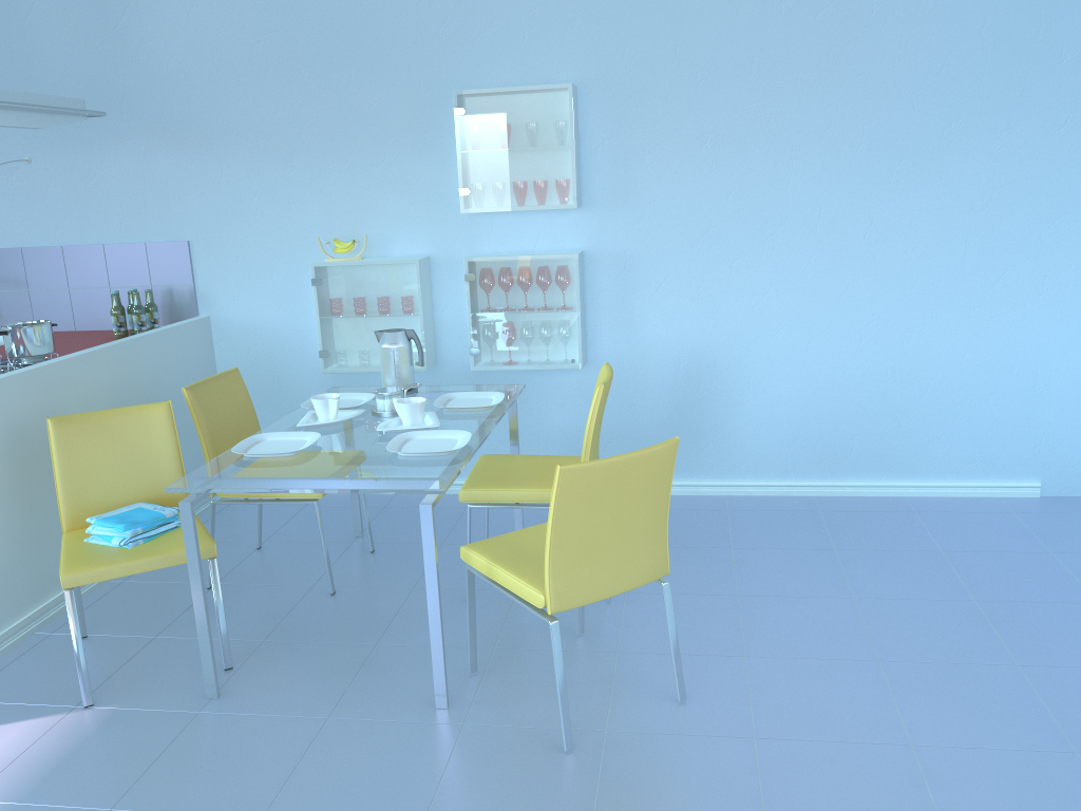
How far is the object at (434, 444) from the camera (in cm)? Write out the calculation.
Endpoints: (387, 444), (469, 440)
Physical size ≈ 23.0 cm
Size in the image = √((469 − 387)² + (444 − 440)²) = 82 px
Focal length ≈ 940 px
Distance from the camera = focal length × physical size / size in the image = 940 × 23.0 / 82 = 263.7 cm
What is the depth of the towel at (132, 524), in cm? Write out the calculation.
Endpoints: (86, 532), (177, 515)
Physical size ≈ 26.3 cm
Size in the image = √((177 − 86)² + (532 − 515)²) = 93 px
Distance from the camera = focal length × physical size / size in the image = 940 × 26.3 / 93 = 265.8 cm
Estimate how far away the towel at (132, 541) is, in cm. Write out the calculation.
Endpoints: (84, 540), (180, 525)
Physical size ≈ 27.7 cm
Size in the image = √((180 − 84)² + (540 − 525)²) = 97 px
Distance from the camera = focal length × physical size / size in the image = 940 × 27.7 / 97 = 268.4 cm
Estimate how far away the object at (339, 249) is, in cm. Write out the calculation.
Endpoints: (318, 245), (366, 243)
Physical size ≈ 19.8 cm
Size in the image = √((366 − 318)² + (245 − 243)²) = 48 px
Distance from the camera = focal length × physical size / size in the image = 940 × 19.8 / 48 = 387.8 cm
